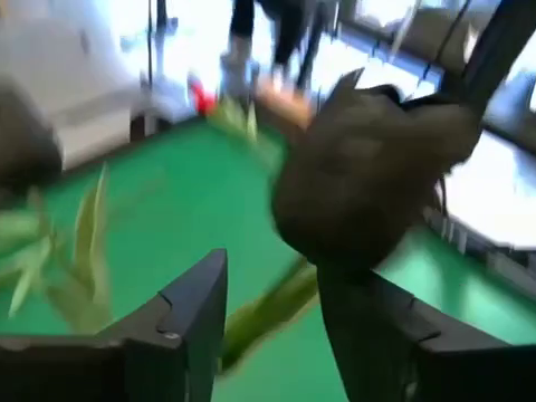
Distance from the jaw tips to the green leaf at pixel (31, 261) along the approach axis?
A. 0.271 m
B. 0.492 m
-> A
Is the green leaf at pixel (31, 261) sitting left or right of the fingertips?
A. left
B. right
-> A
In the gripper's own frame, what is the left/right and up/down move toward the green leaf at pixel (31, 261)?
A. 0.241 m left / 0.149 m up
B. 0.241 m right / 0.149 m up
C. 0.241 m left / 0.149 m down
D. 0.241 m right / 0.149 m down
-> C
